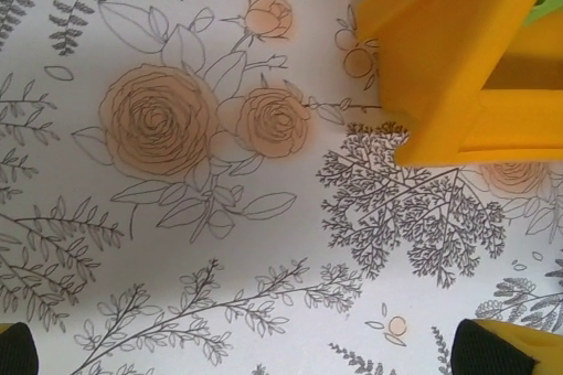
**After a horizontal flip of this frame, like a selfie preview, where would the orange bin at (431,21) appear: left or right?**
left

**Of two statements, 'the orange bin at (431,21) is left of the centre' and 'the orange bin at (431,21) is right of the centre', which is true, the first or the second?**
the second

